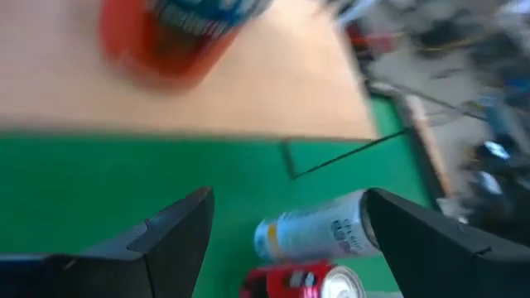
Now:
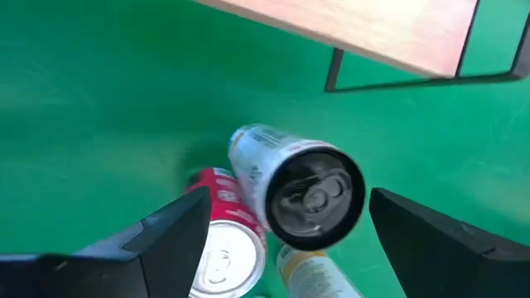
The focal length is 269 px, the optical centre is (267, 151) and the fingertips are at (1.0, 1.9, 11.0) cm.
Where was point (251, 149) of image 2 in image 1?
[310, 221]
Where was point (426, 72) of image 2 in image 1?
[360, 139]
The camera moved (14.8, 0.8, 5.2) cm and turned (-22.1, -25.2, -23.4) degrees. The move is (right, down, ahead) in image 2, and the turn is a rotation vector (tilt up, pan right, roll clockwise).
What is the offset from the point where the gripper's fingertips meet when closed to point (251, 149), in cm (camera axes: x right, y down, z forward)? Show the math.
Same point in image 1: (310, 221)
Lens distortion: small
With the camera's turn undone = (310, 221) rotated by (22.1, 25.2, 23.4) degrees = (427, 159)
Shift in x = 427 − 251 = 176 px
Pixels from centre = 427 − 267 = 160 px
Depth = (focal length × move right − pixels from centre × move ahead) ÷ shift = (269 × 14.8 − 160 × 5.2) ÷ 176 = (3981.2 − 832) ÷ 176 = 3149.2 ÷ 176 = 17.9 cm
Right of the camera = (x − centre x) × depth ÷ focal length = (251 − 267) × 17.9 ÷ 269 = -1.1 cm
Down from the camera = (y − centre y) × depth ÷ focal length = (149 − 151) × 17.9 ÷ 269 = -0.1 cm
From the fingertips = (right, down, depth) − fingertips = (-1.1, -0.1, 17.9) − (1.0, 1.9, 11.0) = (-2.1, -2.0, 6.9) cm
If I closed now, would that point be between the fingertips? no
